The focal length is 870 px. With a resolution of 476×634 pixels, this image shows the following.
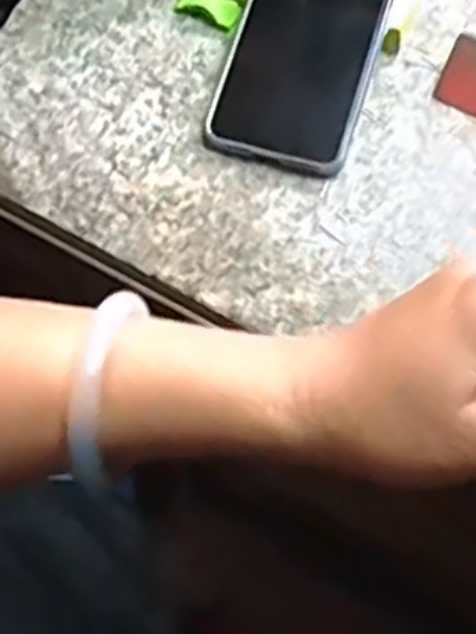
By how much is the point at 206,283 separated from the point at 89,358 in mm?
138

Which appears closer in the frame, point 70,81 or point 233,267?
point 233,267

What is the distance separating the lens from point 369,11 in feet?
1.454

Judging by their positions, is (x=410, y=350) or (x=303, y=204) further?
(x=303, y=204)

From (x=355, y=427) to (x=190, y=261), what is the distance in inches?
7.01

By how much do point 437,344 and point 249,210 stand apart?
7.73 inches

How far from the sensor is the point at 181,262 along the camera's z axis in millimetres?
428

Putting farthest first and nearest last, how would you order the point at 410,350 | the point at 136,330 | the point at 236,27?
the point at 236,27 → the point at 136,330 → the point at 410,350

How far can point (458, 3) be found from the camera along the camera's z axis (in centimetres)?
48.4

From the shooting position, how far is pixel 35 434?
28.8 centimetres

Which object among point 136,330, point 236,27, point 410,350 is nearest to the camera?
point 410,350

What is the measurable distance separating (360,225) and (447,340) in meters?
0.179

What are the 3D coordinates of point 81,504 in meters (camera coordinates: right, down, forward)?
(-0.096, 0.114, 0.553)

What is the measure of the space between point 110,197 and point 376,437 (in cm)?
22.6

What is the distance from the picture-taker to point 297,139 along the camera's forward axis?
43.4cm

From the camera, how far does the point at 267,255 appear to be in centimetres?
42.5

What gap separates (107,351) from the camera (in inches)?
11.56

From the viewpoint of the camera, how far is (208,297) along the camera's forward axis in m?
0.419

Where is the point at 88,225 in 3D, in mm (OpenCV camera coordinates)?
(-75, -46, 439)

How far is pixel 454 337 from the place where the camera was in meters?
0.257

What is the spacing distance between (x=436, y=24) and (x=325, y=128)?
0.108m

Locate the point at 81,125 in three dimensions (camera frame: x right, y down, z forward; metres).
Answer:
(-0.083, -0.102, 0.462)

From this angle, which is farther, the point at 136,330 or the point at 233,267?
the point at 233,267
